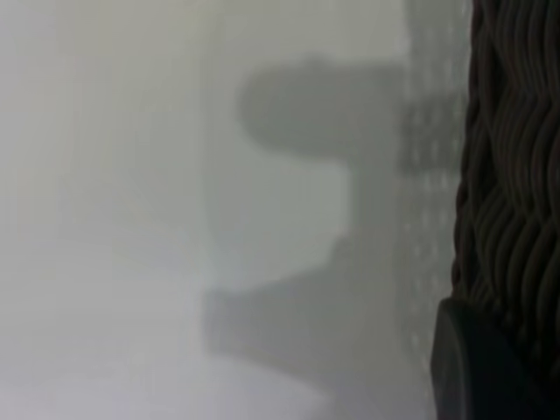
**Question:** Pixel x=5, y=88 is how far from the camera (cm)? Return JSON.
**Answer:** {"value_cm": 20.3}

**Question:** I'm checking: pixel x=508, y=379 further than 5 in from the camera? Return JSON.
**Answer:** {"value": false}

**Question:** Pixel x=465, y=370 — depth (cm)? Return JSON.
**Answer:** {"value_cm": 9.7}

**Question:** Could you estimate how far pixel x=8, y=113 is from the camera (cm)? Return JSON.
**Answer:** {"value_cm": 20.5}

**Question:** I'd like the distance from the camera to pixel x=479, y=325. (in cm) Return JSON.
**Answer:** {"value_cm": 11.2}

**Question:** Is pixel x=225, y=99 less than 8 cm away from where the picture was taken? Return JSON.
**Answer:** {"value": false}

